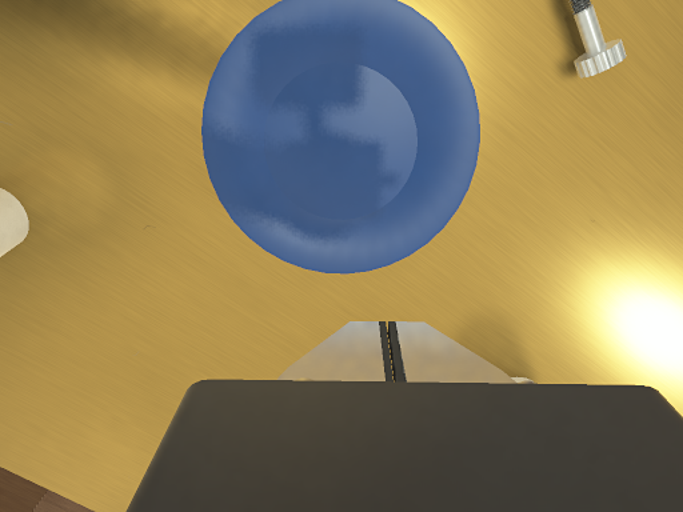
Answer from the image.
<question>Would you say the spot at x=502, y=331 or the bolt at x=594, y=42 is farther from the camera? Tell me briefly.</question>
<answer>I think the spot at x=502, y=331.</answer>
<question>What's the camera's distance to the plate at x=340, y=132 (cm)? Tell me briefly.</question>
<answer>It's about 32.4 centimeters away.</answer>
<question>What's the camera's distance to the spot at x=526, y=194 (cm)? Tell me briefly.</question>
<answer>The depth is 34.2 centimeters.</answer>
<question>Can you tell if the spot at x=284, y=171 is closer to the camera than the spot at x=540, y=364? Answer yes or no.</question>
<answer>Yes</answer>
